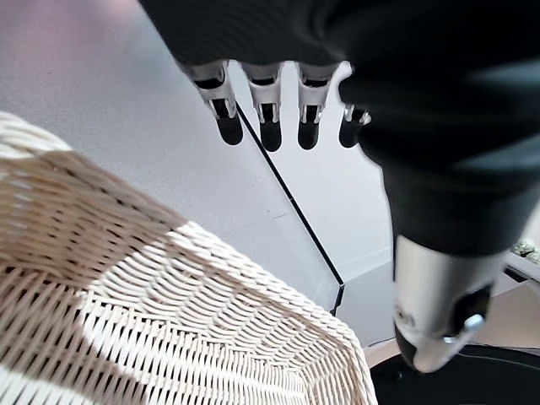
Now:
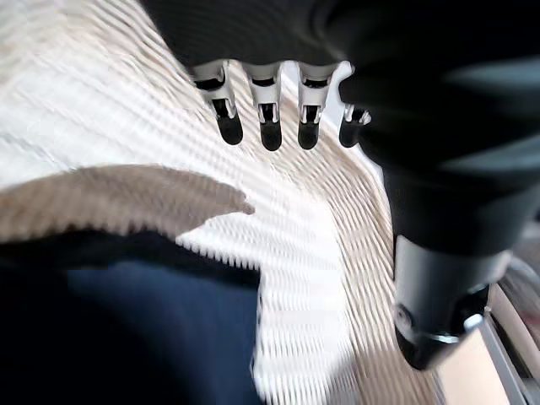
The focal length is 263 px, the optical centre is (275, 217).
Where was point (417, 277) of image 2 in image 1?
on the gripper
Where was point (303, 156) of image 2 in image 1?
[273, 335]
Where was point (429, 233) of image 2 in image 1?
on the gripper
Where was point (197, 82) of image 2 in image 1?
on the gripper
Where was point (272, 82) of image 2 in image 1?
on the gripper
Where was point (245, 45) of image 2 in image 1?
on the gripper
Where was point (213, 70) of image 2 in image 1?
on the gripper
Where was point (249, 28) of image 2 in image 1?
on the gripper
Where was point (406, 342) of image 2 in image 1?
on the gripper
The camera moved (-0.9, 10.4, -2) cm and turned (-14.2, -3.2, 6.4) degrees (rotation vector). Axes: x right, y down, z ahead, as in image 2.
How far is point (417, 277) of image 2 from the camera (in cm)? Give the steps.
In image 1: it moves with the camera, so can't triangulate
Depth ≈ 7.0 cm
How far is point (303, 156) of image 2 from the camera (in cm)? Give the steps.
In image 1: (273, 335)
Lens distortion: small
Without the rotation = (273, 335) rotated by (14.2, 3.2, -6.4) degrees = (296, 262)
Shift in y = 262 - 156 = 106 px
Pixels from centre = 262 - 217 = 45 px
Depth = (focal length × move down - pixels from centre × move ahead) / shift = (263 × 10.4 - 45 × (-2)) / 106 = (2735.2 - (-90)) / 106 = 2825.2 / 106 = 26.7 cm
